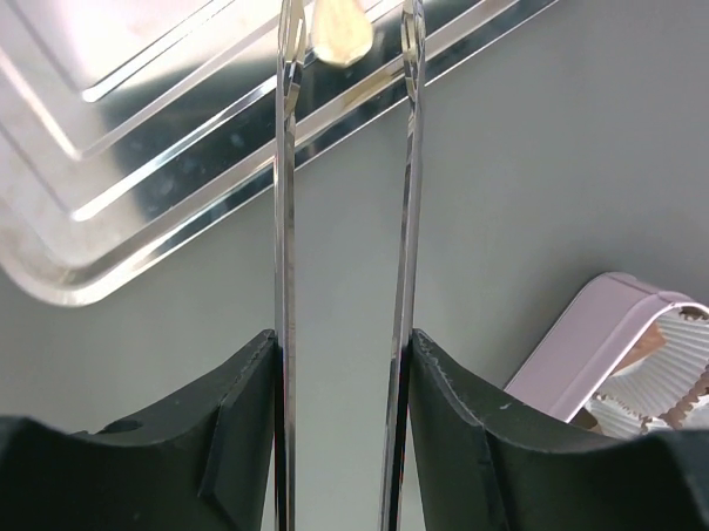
| the silver tray at x=115, y=120 side-to-side offset relative to the gripper | left by 11.8 cm |
| approach-axis distance from the jaw tips to the silver tray at x=115, y=120 | 13.2 cm |
